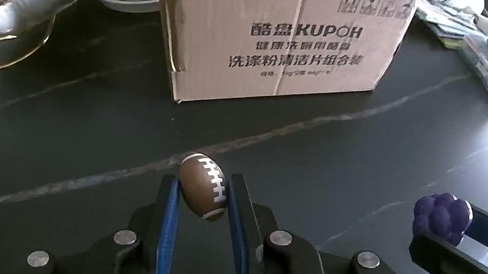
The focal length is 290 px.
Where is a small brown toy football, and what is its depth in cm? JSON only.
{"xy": [202, 179], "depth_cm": 11.5}
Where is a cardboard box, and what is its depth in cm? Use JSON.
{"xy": [275, 3], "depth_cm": 20.0}
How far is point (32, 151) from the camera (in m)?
0.251
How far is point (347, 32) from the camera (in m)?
0.224
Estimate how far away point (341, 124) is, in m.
0.271
